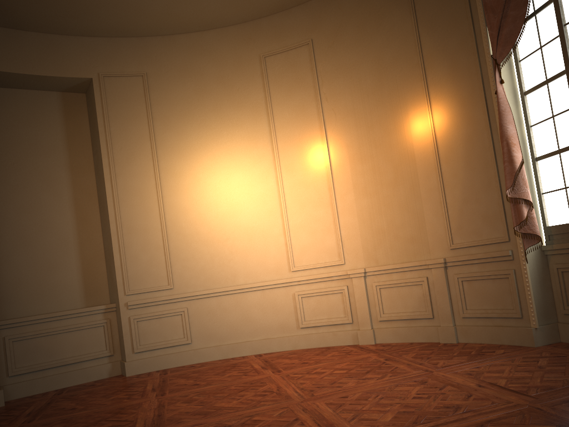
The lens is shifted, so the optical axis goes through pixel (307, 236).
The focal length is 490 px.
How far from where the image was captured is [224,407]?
3886 millimetres

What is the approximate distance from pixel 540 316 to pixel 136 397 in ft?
12.6

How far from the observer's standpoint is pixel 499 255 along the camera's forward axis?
4.64 m

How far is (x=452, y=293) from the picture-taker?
5.16m

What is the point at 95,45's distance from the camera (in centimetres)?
625

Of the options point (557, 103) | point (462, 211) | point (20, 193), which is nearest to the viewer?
point (557, 103)

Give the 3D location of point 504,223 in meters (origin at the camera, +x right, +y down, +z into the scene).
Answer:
(1.84, -0.12, 4.58)

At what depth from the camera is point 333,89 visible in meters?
5.99

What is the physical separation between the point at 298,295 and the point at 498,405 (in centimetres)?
340

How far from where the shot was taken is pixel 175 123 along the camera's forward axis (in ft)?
21.0

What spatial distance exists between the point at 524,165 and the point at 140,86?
185 inches

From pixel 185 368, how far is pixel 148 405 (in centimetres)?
157

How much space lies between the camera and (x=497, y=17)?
442 cm

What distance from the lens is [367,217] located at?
5796 mm

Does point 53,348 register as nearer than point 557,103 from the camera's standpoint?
No

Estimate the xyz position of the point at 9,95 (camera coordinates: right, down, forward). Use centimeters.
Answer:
(-371, -175, 613)

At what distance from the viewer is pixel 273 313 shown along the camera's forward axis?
6222 millimetres

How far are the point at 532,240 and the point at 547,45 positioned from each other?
1691 mm

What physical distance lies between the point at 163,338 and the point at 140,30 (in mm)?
3898

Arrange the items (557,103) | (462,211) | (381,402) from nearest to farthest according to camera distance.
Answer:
(381,402) → (557,103) → (462,211)

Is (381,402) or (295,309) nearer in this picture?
(381,402)

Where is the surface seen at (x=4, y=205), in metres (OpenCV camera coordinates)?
(-3.66, -0.37, 5.95)
